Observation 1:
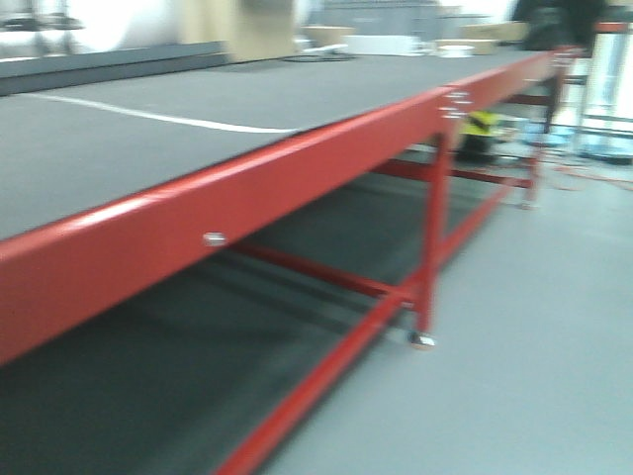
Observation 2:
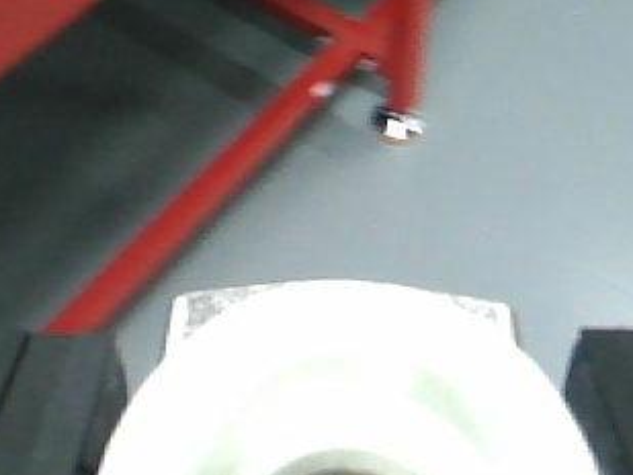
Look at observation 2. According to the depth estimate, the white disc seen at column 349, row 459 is 11 cm from the camera.
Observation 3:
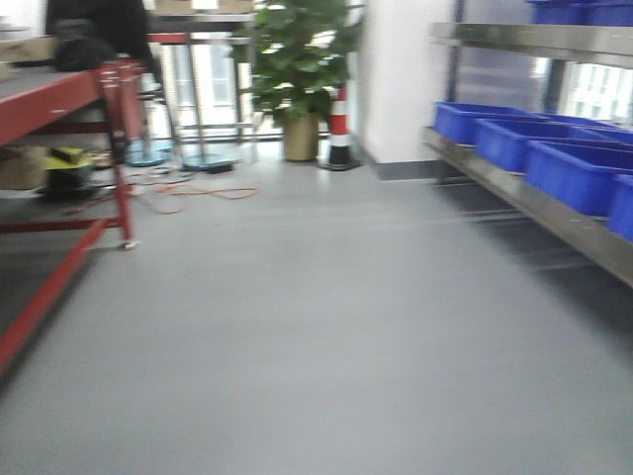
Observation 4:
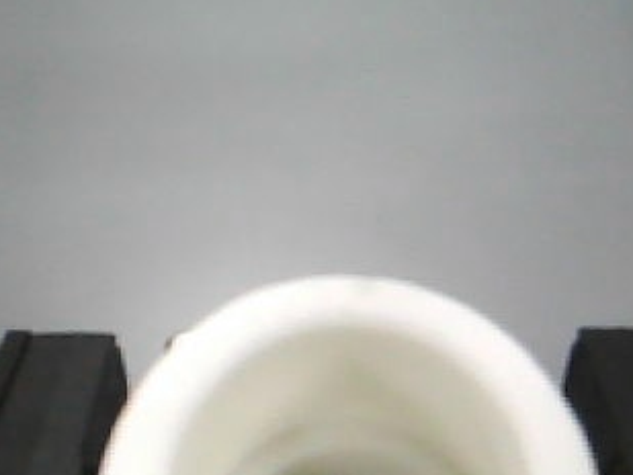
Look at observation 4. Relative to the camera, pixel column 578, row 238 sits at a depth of 139 cm.
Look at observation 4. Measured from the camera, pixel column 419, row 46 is 159 cm away.
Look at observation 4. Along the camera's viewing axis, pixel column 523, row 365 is 11 cm out.
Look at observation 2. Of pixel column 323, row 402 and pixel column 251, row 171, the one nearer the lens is pixel column 323, row 402.
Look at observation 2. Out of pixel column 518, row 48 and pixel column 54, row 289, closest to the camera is pixel column 54, row 289.
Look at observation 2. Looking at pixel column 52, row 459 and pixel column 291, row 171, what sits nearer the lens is pixel column 52, row 459.
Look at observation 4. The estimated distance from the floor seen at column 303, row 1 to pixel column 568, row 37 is 44 cm.
